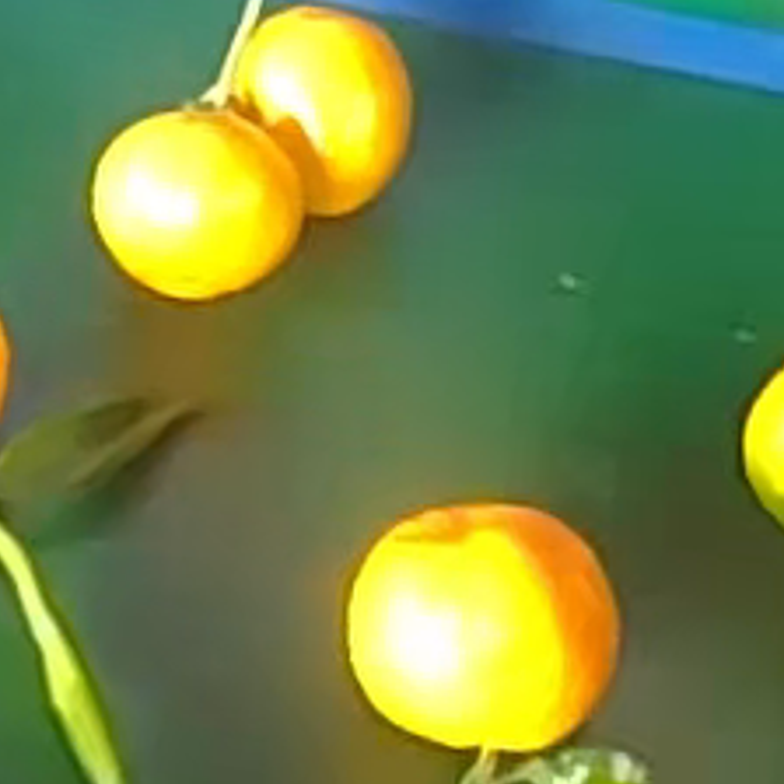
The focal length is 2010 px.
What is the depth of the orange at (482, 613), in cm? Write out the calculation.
Endpoints: (343, 628), (620, 628)
Real span ~ 6.9 cm
Span in the image = 620 - 343 = 277 px
Depth = focal length * real span / span in the image = 2010 * 6.9 / 277 = 50.1 cm
